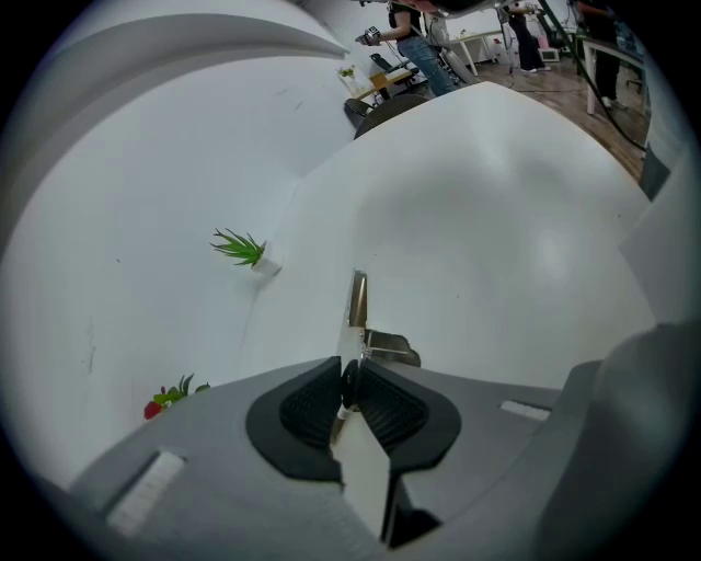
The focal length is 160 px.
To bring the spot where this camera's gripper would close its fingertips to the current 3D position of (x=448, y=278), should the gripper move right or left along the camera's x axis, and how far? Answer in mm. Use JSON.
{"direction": "right", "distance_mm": 64}

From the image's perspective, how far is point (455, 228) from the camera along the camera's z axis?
12.2 centimetres

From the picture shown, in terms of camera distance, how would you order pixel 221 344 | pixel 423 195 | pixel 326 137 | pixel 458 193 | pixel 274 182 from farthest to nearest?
pixel 326 137 → pixel 274 182 → pixel 221 344 → pixel 423 195 → pixel 458 193

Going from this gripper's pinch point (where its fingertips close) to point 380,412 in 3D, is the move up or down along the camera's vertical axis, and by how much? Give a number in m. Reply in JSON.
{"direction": "down", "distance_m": 0.021}

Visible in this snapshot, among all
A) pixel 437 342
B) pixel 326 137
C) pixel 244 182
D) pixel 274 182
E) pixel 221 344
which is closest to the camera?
pixel 437 342

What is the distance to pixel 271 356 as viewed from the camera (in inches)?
8.41

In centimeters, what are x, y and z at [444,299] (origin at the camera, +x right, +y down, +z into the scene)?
(6.7, 1.6, 10.8)

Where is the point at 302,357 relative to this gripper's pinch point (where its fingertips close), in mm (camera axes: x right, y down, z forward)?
(-62, 37, 63)

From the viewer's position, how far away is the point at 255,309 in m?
0.310

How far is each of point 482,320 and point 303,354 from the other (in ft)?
0.566

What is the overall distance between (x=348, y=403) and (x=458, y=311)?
0.097 meters

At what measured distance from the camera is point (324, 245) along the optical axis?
0.768ft

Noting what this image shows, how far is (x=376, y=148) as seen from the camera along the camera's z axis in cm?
27.2

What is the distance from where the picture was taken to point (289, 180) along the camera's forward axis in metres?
0.475

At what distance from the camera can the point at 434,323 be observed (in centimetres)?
10.6

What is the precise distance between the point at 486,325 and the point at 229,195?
1.630ft

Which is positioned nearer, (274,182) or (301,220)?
(301,220)

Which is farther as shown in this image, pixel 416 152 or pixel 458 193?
pixel 416 152

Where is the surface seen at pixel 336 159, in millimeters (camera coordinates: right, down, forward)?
(-37, -314, 383)

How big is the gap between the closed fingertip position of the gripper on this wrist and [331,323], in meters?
0.064

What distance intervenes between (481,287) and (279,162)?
61.0 cm

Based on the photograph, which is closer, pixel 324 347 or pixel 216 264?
pixel 324 347

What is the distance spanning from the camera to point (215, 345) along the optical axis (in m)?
0.257

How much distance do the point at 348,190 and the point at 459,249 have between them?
0.213 metres

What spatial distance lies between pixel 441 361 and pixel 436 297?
4.4cm

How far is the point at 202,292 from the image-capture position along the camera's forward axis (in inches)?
10.11

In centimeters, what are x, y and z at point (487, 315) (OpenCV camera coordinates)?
(8.7, 2.4, 8.6)
